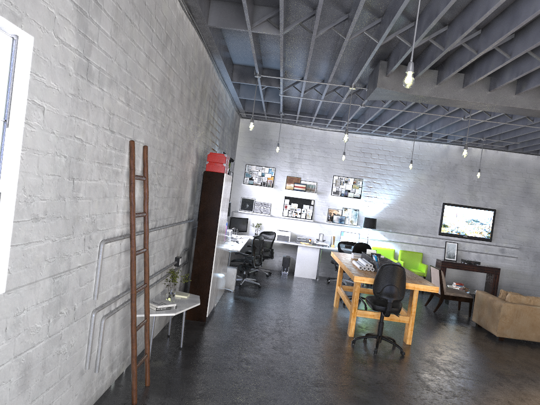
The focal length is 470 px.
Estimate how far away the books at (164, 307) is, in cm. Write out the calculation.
Opposite edges: (149, 306), (176, 307)
Real size ≈ 27.3 cm
Size in the image = √((176 − 149)² + (307 − 306)²) = 27 px
Distance from the camera = focal length × real size ÷ size in the image = 470 × 27.3 ÷ 27 = 475.2 cm
